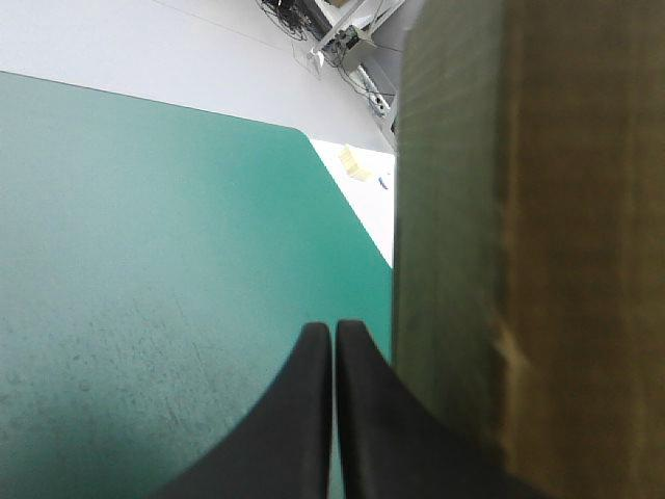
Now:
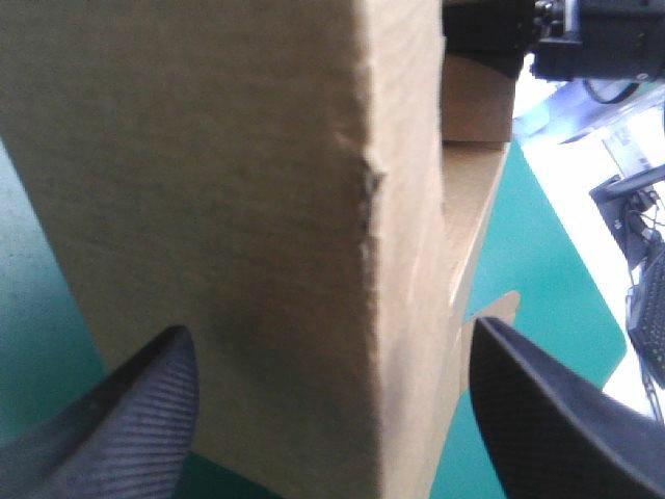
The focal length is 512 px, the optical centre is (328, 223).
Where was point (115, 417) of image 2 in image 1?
on the gripper
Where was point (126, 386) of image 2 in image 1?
on the gripper
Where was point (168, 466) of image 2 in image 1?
on the gripper
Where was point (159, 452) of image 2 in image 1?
on the gripper
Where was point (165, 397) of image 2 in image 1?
on the gripper
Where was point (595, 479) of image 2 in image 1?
on the gripper
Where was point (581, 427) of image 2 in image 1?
on the gripper
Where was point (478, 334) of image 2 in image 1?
on the gripper
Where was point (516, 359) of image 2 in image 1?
on the gripper
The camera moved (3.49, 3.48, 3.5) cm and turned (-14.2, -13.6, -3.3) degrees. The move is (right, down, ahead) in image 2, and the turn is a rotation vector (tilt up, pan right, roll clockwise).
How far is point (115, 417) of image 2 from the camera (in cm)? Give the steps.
Same point in image 1: it moves with the camera, so can't triangulate
Depth ≈ 7.9 cm
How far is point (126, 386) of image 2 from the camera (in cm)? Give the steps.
Same point in image 1: it moves with the camera, so can't triangulate
Depth ≈ 8.8 cm
